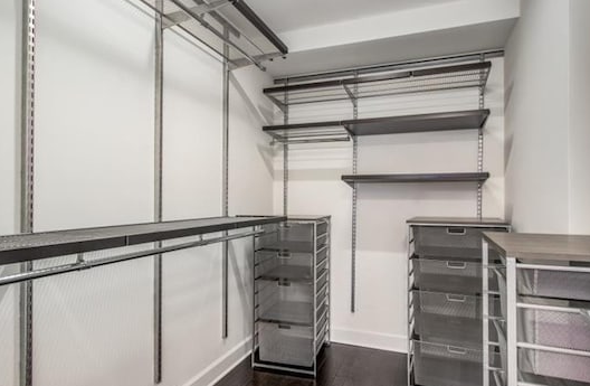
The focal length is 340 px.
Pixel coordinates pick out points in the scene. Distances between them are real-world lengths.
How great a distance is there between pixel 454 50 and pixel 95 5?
2327mm

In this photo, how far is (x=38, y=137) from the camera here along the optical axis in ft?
3.88

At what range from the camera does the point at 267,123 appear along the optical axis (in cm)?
304

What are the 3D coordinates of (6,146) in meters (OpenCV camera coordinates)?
(-0.95, -0.15, 1.09)

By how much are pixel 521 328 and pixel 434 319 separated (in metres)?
1.12

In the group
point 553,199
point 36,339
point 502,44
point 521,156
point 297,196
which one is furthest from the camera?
point 297,196

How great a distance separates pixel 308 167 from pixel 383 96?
2.79 feet

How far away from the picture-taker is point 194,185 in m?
2.05

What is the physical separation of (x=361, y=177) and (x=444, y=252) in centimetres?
74

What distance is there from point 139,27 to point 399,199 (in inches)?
84.6

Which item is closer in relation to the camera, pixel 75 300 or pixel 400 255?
pixel 75 300

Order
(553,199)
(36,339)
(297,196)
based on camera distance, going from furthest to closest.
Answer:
(297,196), (553,199), (36,339)

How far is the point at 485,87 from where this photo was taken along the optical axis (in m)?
2.58

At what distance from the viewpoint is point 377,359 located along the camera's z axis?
264 cm

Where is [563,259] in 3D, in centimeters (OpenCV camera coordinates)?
(77, 19, 102)

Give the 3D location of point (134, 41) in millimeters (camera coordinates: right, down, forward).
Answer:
(-765, -718, 1598)

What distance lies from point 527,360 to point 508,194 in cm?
143

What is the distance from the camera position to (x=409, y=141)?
2.77 m

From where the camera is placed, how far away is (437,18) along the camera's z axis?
2221 mm

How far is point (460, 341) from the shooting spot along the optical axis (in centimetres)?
217

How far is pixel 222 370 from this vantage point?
2342 millimetres

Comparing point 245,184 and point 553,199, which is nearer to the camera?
point 553,199

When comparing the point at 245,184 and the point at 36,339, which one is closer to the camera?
the point at 36,339
